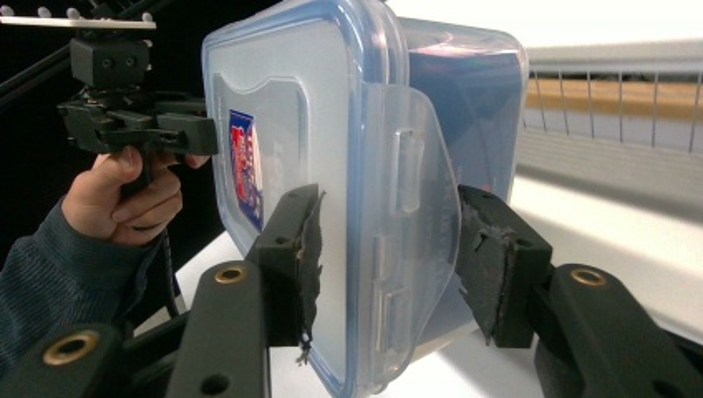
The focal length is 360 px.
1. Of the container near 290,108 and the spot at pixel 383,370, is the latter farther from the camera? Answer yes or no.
No.
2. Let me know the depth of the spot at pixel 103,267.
32.3 centimeters.
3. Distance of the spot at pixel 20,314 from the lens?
30.1 centimeters.
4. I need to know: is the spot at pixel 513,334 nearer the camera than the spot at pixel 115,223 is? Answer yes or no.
Yes.
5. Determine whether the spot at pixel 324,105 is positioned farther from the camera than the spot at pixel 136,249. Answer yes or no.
No.
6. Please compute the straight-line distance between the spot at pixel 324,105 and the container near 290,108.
3.3 centimeters.
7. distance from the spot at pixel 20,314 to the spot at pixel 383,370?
35.4 centimeters.
